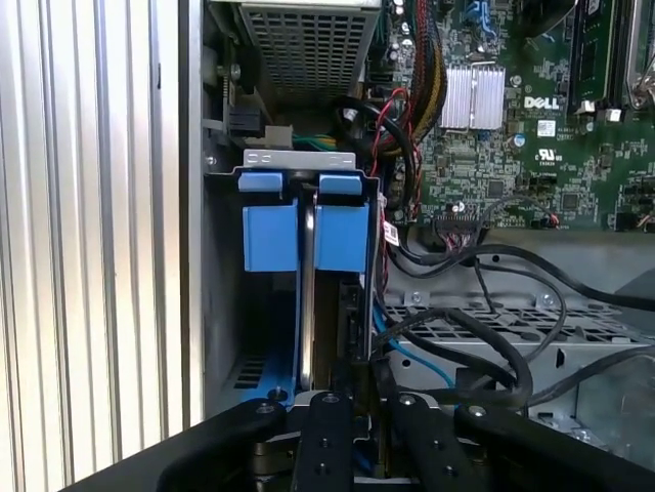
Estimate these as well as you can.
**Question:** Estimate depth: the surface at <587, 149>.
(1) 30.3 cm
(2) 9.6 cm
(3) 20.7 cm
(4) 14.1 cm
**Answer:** 1

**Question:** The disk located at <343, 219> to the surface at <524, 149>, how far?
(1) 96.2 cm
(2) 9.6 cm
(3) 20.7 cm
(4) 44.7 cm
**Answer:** 3

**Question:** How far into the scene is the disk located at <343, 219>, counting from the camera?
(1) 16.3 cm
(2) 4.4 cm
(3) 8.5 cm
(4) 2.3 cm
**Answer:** 1

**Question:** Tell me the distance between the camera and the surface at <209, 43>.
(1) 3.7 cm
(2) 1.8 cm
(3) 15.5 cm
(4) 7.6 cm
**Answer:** 3

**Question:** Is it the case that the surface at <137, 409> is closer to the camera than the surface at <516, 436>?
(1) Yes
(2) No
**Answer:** 2

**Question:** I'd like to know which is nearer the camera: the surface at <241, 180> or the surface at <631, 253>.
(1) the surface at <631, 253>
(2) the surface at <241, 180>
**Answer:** 2

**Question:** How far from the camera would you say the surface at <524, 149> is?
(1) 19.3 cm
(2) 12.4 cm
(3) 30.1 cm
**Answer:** 3

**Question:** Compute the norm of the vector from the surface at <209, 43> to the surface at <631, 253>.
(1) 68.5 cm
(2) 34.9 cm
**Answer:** 2

